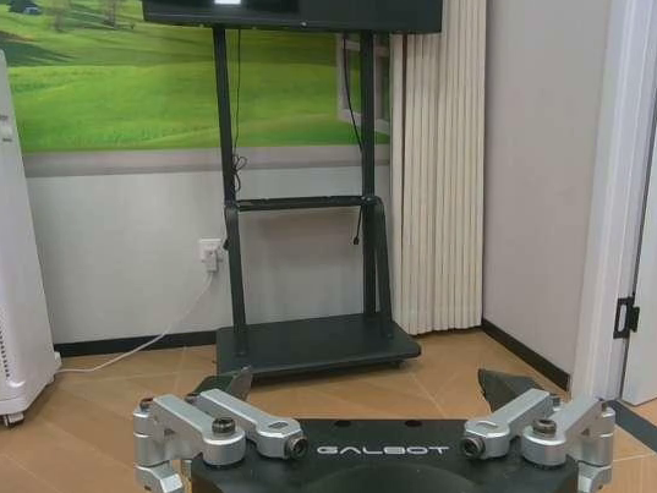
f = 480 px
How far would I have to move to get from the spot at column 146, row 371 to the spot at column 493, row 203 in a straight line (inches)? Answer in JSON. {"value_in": 57.1}
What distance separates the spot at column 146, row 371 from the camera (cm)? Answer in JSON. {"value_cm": 171.9}
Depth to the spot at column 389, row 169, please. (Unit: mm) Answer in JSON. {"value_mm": 1935}
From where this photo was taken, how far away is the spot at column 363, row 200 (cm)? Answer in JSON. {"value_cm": 167.7}
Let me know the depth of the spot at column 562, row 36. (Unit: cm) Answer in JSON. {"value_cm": 143.7}
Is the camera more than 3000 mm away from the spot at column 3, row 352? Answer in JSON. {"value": false}
